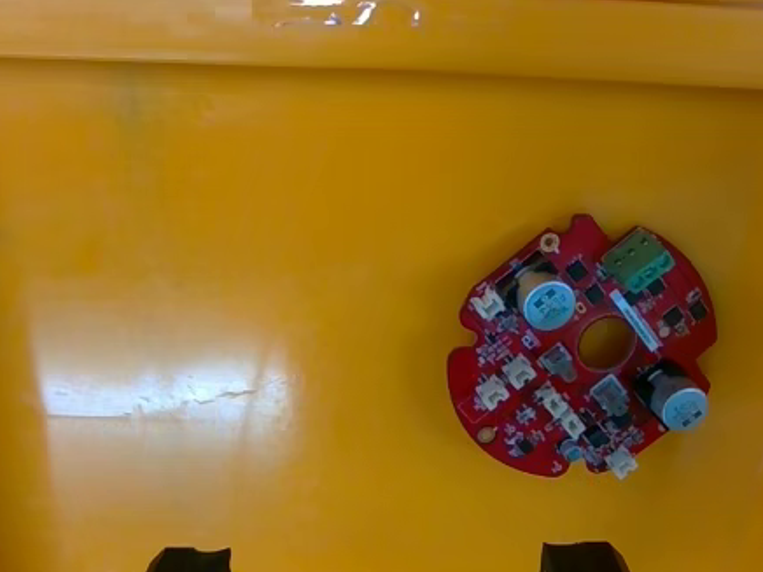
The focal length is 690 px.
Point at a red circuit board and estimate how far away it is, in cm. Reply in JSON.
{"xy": [678, 315], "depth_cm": 22.6}
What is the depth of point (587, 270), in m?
0.214
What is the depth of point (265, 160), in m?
0.204
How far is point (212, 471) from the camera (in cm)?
25.5
